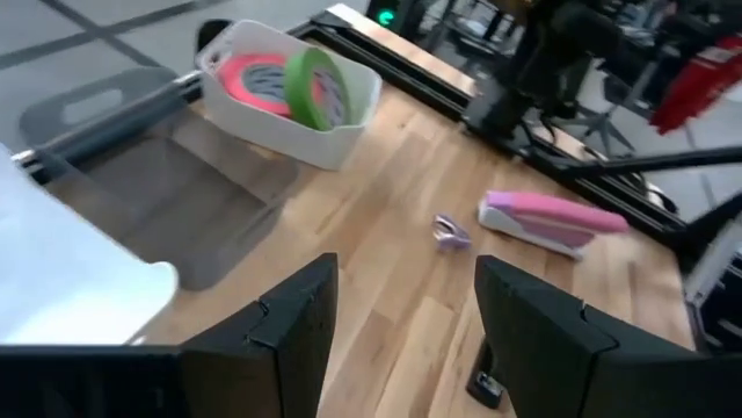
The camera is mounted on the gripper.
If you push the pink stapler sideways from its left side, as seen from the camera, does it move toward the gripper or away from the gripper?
away from the gripper
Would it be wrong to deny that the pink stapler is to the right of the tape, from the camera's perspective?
yes
